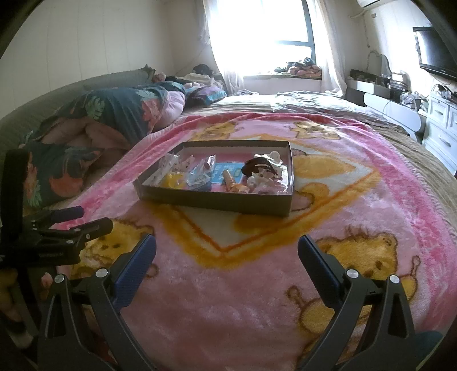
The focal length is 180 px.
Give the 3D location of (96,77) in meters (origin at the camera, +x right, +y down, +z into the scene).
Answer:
(-1.295, -1.084, 1.106)

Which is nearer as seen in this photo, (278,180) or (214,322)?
(214,322)

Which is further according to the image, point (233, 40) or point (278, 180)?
point (233, 40)

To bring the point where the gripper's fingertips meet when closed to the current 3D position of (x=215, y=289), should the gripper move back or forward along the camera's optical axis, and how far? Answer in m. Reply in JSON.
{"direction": "forward", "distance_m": 0.042}

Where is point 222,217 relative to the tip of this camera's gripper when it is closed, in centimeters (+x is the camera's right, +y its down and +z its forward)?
(-0.8, 1.0, 14.2)

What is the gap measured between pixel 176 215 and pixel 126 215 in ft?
0.367

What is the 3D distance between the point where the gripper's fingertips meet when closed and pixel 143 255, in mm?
64

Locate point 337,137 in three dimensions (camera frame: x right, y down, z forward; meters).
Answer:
(0.371, -0.169, 0.486)

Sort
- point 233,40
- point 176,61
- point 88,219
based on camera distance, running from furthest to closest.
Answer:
point 176,61 > point 233,40 > point 88,219

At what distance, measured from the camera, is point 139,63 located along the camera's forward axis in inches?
66.05

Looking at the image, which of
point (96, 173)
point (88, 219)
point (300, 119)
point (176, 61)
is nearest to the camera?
point (88, 219)

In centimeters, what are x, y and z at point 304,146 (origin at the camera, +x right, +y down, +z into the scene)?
(22.0, -11.4, 45.2)

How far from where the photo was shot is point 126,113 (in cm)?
54.9

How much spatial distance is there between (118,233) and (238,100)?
1.402 metres

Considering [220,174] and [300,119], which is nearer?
[220,174]

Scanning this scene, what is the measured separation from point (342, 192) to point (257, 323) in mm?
262

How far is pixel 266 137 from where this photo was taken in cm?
53.3

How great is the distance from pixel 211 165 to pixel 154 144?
383mm

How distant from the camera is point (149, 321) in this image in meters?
0.145

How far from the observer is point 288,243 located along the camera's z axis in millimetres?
210

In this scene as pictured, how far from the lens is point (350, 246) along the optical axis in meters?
0.181

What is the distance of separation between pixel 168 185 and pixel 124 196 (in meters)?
0.141

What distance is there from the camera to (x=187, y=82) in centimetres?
194.7

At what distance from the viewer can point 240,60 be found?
2313mm

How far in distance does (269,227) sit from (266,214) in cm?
2.6

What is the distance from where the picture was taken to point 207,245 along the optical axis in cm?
22.5

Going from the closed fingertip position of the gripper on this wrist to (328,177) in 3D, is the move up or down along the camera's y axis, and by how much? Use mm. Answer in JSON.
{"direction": "up", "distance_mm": 58}
